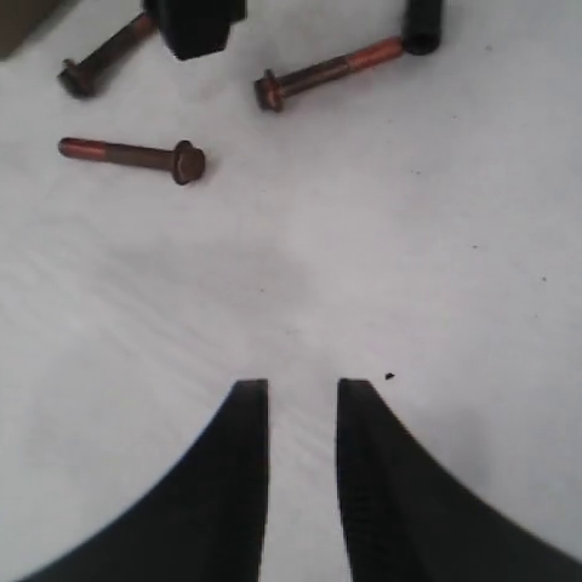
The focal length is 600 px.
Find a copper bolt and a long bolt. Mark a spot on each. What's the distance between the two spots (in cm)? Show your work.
Copper bolt: at (78, 78), depth ≈ 29.4 cm
Long bolt: at (274, 90), depth ≈ 27.9 cm
Gap across the image ≈ 9.7 cm
Depth gap = 29.4 - 27.9 = 1.5 cm
Straight-line distance = √(gap across the image² + depth gap²) = √(9.7² + 1.5²) = 9.8 cm
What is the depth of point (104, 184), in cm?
28.6
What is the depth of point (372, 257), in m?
0.253
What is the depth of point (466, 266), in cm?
24.6
